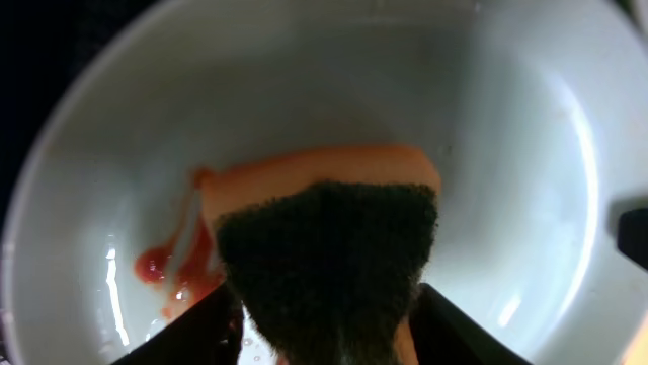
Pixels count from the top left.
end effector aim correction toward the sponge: 0 centimetres right, 3 centimetres up
